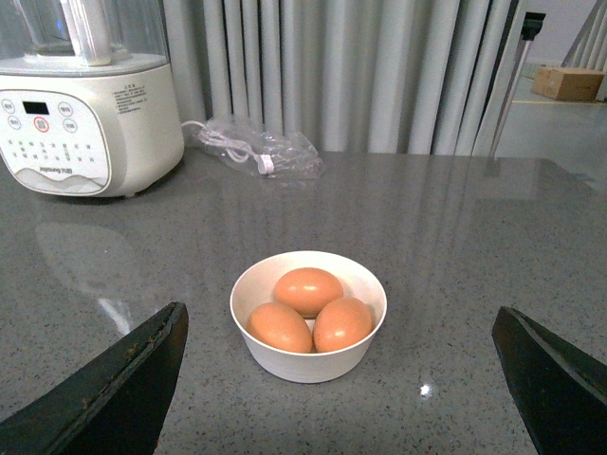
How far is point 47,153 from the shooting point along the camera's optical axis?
0.475 m

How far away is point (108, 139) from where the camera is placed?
466 millimetres

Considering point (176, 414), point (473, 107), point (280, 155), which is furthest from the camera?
point (473, 107)

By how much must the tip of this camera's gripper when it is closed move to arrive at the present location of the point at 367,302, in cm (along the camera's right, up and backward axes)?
(4.4, -3.5, -20.7)

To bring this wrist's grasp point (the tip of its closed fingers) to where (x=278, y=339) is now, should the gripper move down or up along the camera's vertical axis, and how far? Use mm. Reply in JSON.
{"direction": "down", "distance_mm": 53}

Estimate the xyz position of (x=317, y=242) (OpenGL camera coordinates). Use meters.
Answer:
(0.016, -0.012, -0.451)

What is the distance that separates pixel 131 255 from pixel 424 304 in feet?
1.038

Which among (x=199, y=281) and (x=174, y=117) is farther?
(x=174, y=117)

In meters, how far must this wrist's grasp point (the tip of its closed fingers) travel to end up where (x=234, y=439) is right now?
0.185

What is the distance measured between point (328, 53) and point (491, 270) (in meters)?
0.470

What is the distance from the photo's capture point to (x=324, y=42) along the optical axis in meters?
0.658

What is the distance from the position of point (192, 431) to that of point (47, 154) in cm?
41.3

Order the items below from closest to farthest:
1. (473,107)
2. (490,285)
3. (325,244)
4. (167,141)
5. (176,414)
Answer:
(176,414), (490,285), (325,244), (167,141), (473,107)

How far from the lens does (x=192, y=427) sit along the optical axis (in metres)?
0.246

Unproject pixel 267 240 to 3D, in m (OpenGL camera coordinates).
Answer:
(-0.043, -0.009, -0.452)

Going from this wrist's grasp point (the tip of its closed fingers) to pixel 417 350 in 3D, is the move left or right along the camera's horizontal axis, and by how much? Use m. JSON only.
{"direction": "right", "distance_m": 0.084}

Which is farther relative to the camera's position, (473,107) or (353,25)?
(473,107)

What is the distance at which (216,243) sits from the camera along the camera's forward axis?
1.465 ft

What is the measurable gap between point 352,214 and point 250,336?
292 millimetres

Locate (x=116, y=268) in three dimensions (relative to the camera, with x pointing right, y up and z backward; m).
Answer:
(-0.200, -0.039, -0.400)

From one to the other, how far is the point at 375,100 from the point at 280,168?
0.780 feet

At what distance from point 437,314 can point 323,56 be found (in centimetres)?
51.7

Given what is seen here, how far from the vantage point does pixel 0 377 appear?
278 millimetres

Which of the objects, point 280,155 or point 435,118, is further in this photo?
point 435,118

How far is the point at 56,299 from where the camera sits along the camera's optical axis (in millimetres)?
357

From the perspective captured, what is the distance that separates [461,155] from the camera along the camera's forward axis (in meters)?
0.731

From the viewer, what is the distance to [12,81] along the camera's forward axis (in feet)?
1.442
